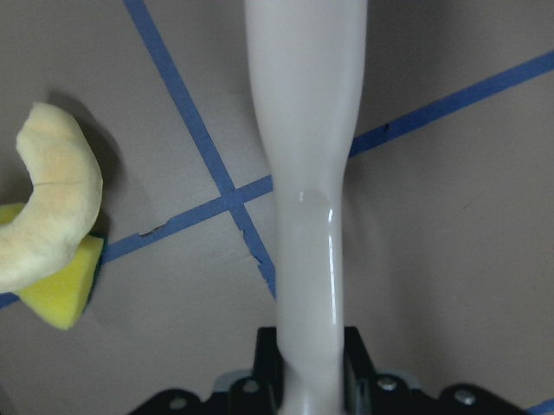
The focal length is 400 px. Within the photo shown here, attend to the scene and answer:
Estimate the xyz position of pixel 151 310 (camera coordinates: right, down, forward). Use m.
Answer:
(-0.085, 0.068, 0.268)

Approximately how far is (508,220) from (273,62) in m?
0.19

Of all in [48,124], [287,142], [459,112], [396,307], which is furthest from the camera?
[396,307]

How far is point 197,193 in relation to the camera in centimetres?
24.2

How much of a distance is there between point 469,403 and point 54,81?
0.795ft

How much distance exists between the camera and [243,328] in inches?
10.70

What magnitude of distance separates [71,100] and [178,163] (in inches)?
2.68

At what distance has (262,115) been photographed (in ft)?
0.47

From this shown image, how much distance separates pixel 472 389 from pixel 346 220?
148mm

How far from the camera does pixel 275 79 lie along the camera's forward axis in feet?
0.44

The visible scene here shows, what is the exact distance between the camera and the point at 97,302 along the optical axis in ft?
0.88

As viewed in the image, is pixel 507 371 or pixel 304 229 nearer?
pixel 304 229

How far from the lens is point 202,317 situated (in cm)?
27.0

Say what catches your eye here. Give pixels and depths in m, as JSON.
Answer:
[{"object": "white brush", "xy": [303, 130], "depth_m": 0.135}]

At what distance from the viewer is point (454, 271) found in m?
0.26

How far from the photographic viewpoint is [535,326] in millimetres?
270

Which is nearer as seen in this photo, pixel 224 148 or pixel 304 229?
pixel 304 229

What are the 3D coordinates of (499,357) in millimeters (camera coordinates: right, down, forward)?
(153, 103, 278)
